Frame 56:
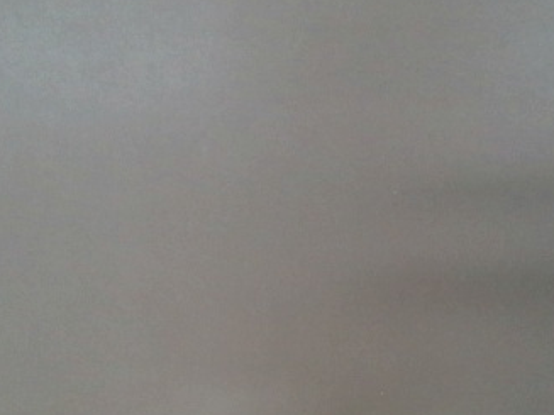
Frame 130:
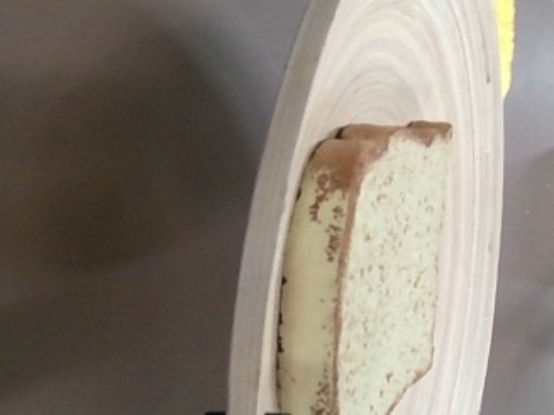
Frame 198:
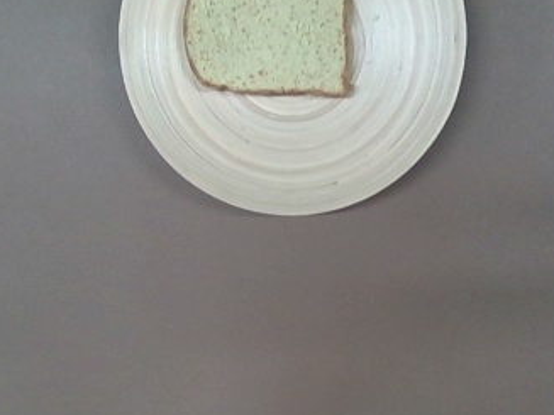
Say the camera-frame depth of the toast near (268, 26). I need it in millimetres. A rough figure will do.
580 millimeters
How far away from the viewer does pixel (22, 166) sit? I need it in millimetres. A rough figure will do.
644 millimeters
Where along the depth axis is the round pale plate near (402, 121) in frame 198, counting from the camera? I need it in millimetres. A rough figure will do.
591 millimeters
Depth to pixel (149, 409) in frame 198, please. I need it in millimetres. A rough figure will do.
670 millimeters
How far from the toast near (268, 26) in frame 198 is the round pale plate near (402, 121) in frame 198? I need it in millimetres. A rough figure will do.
145 millimeters
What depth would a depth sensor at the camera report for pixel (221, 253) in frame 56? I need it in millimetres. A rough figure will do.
643 millimeters
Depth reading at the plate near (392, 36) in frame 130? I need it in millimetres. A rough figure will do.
245 millimeters
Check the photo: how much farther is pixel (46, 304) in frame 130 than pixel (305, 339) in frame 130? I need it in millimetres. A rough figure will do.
82 millimeters
